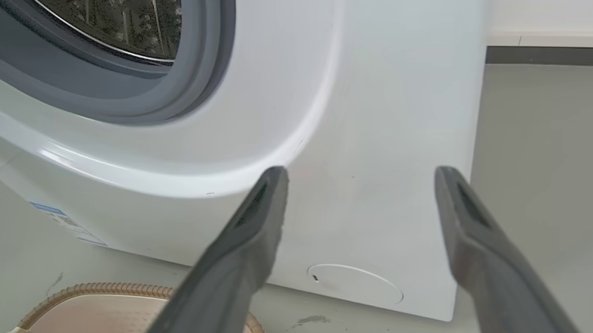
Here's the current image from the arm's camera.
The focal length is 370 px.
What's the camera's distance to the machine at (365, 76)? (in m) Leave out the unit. 0.201
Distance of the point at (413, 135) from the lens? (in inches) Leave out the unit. 8.7
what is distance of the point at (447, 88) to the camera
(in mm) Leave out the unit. 187
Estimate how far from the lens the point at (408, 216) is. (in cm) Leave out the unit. 29.0
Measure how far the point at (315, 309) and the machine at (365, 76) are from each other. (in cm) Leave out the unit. 40.4
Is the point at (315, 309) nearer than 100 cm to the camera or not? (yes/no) Yes.
